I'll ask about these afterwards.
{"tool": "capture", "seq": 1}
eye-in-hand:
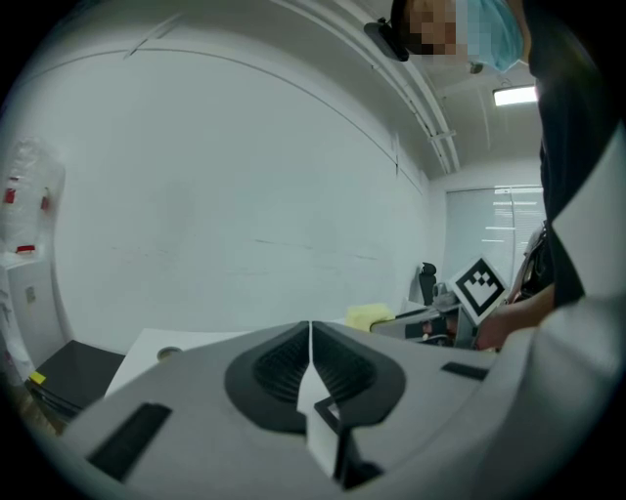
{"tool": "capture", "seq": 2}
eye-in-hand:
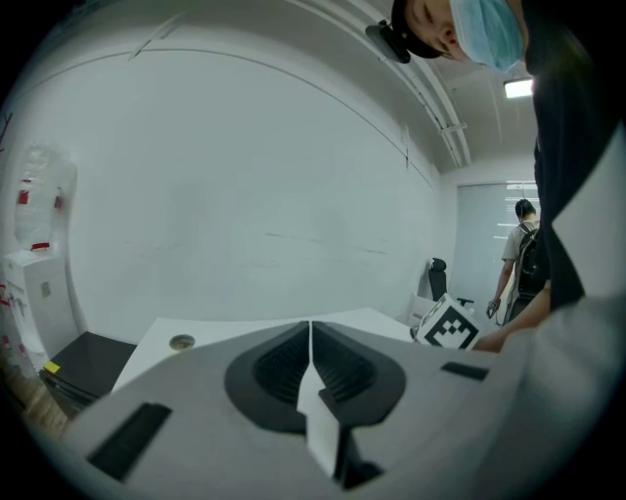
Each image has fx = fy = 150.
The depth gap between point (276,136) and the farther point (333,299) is 28.3 cm.
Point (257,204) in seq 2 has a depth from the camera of 65.4 cm.
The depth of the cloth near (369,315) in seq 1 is 20.7 cm.
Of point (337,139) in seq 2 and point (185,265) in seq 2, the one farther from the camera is point (337,139) in seq 2.
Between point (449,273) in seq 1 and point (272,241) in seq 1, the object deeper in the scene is point (449,273) in seq 1.
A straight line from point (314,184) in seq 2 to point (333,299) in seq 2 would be 72.2 cm long.
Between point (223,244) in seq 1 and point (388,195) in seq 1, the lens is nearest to point (223,244) in seq 1.
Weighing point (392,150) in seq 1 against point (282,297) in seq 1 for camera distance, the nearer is point (282,297) in seq 1.
